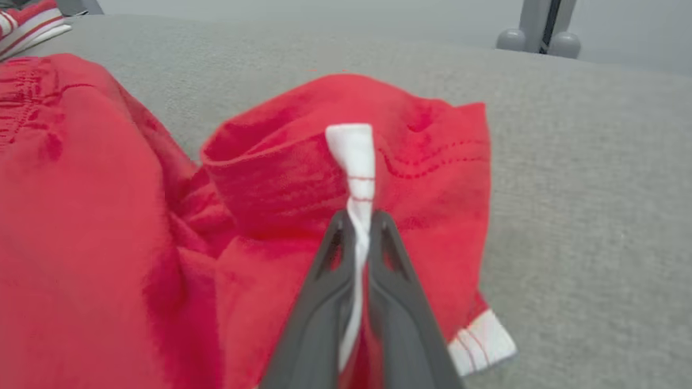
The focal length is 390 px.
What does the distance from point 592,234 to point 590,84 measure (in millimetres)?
130

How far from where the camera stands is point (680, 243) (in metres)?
0.150

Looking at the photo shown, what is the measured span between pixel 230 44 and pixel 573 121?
280 mm

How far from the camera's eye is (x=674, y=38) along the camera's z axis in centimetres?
44.2

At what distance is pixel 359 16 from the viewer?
0.620 metres

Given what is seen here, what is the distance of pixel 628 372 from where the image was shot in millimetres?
121

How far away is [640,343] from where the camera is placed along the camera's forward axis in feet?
0.415

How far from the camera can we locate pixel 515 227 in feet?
0.542

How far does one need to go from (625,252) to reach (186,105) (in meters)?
0.269

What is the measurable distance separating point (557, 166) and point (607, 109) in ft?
0.220

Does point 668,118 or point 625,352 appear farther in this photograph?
point 668,118

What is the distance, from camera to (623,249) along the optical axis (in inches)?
5.95

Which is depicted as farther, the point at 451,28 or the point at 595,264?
the point at 451,28

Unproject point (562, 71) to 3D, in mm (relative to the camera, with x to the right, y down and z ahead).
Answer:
(147, -84, 254)

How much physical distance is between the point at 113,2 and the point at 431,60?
0.911m

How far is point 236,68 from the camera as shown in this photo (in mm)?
305

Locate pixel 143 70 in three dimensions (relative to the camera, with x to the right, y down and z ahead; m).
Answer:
(-0.166, -0.103, 0.325)

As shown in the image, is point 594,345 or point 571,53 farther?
point 571,53

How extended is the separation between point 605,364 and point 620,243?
2.14 inches

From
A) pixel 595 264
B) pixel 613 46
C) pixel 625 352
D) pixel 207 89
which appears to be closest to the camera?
pixel 625 352

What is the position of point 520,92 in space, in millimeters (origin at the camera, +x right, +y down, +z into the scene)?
(110, -65, 238)

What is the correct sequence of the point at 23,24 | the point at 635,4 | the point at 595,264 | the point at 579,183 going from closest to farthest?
the point at 595,264 → the point at 579,183 → the point at 23,24 → the point at 635,4

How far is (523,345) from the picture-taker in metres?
0.132
